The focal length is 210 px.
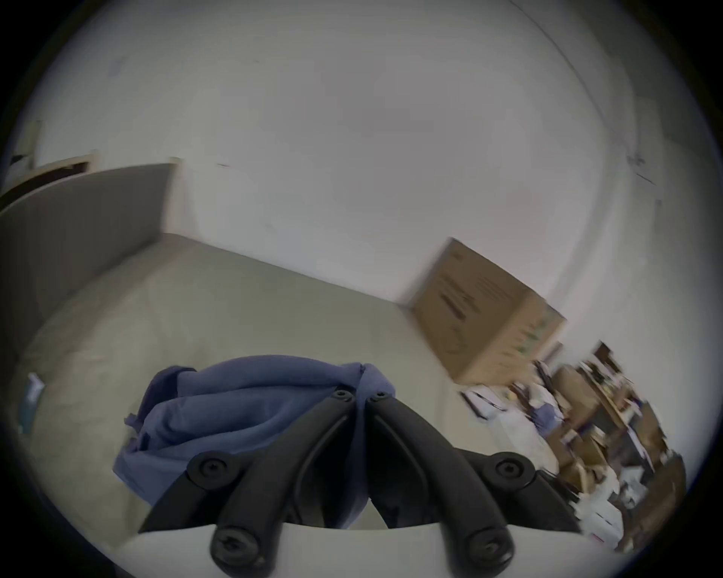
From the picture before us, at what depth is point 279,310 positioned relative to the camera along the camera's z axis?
2.447 feet

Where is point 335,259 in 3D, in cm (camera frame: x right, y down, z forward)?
(-13.6, -15.8, 108.0)

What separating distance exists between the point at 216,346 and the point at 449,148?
50.27 inches

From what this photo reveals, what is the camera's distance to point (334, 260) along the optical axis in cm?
108.1

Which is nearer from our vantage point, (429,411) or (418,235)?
(429,411)

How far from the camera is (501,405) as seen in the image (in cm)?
72.6

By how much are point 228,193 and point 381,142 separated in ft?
2.46

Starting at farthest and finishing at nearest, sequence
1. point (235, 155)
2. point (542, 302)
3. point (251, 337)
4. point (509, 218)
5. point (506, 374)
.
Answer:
1. point (509, 218)
2. point (506, 374)
3. point (235, 155)
4. point (542, 302)
5. point (251, 337)

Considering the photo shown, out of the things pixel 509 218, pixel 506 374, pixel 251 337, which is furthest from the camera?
pixel 509 218

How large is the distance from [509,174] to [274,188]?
1.32 m

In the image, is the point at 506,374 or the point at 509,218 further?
the point at 509,218

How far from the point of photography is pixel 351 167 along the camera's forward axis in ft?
2.88

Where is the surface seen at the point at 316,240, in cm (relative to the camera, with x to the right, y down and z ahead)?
(-22.2, -24.2, 101.7)

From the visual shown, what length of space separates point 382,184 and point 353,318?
2.097 feet

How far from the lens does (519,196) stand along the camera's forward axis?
3.439ft

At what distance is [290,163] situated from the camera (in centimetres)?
81.8

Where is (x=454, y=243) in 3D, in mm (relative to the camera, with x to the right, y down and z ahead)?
(512, -257, 1101)

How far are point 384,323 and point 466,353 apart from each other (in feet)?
1.31

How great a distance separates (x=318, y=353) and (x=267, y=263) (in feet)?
1.97

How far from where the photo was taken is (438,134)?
84.2 cm

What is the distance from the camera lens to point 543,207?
3.629 ft

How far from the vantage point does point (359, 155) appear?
856 millimetres

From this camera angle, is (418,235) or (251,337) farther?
(418,235)
